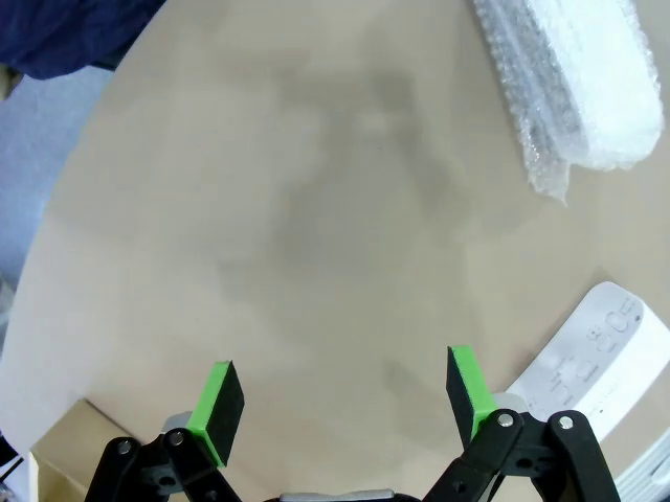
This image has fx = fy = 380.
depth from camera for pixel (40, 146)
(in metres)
Approximately 1.146 metres.

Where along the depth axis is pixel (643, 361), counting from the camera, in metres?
Somewhere near 0.170 metres.

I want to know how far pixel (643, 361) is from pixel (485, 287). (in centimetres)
Somewhere around 11.8 centimetres.

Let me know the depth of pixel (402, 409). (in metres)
Roughly 0.264 metres from the viewpoint.

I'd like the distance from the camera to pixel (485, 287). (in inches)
9.3 inches, roughly.

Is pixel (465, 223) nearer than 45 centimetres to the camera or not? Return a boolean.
true

